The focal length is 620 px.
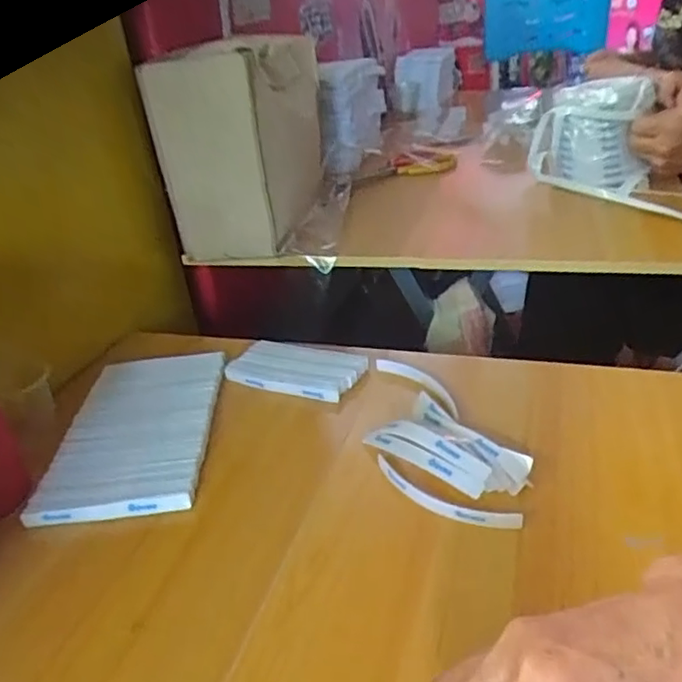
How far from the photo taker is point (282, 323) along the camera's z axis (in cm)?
89.4

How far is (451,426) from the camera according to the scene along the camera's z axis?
468 millimetres

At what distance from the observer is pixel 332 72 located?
39.93 inches

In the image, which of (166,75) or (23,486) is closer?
(23,486)

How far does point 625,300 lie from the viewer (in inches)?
32.36

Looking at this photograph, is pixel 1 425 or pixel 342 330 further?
pixel 342 330

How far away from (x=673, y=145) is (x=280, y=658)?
2.308 ft

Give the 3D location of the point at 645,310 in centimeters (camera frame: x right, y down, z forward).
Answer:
(40.7, -4.1, 82.7)

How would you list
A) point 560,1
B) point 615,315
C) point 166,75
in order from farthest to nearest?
point 560,1, point 615,315, point 166,75

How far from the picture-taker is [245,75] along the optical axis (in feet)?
2.14

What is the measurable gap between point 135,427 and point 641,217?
1.945 ft

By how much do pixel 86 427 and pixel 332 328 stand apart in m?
0.43

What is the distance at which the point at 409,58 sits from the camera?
1.60 meters

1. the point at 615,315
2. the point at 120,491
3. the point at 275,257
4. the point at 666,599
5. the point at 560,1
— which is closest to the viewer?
the point at 666,599

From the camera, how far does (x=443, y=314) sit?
880 mm

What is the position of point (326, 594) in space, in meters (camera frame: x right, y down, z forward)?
(-0.009, 0.154, 0.377)

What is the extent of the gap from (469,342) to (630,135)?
1.069ft

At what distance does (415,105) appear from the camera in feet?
5.31

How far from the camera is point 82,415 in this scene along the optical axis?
1.777 feet

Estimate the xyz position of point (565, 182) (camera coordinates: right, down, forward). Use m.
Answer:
(0.288, -0.203, 0.794)

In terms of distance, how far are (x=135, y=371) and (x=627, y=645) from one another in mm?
485

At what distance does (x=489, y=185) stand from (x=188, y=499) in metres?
0.68

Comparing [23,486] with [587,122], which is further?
[587,122]
